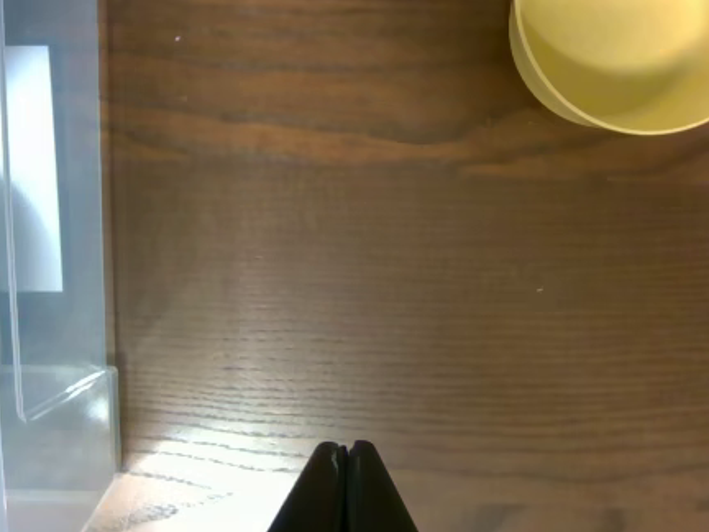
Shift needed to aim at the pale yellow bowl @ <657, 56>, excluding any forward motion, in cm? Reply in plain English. Move 15.8 cm to the right and 6.8 cm up.
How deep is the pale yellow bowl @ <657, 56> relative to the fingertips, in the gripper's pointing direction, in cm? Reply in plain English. About 21.9 cm, forward only.
